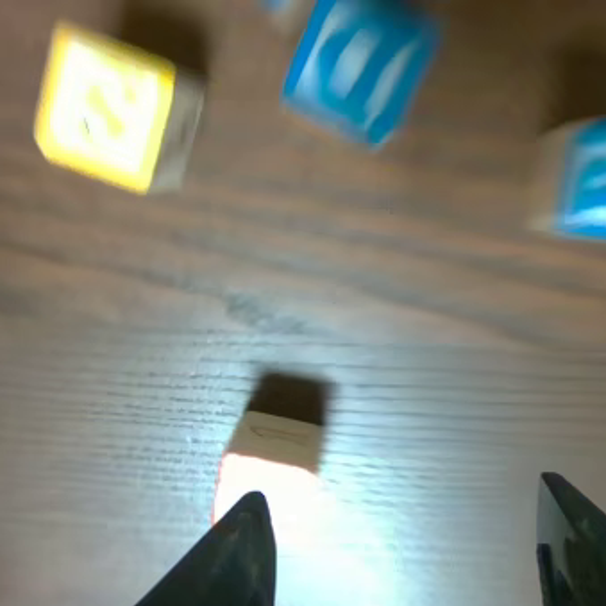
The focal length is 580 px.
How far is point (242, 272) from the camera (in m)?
0.19
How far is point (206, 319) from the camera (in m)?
0.19
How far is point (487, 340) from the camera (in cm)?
19.8
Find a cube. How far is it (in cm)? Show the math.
Pixel: (367, 47)
Edge pixels: (302, 38), (415, 91)
Size in the image = sqrt((415 - 302)^2 + (91 - 38)^2) = 125 px
Actual size: about 3.1 cm
Depth = focal length * actual size / size in the image = 580 * 3.1 / 125 = 14.4 cm
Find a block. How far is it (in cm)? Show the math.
Pixel: (120, 101)
Edge pixels: (95, 176), (137, 49)
Size in the image = sqrt((137 - 95)^2 + (176 - 49)^2) = 134 px
Actual size: about 3.4 cm
Depth = focal length * actual size / size in the image = 580 * 3.4 / 134 = 14.7 cm
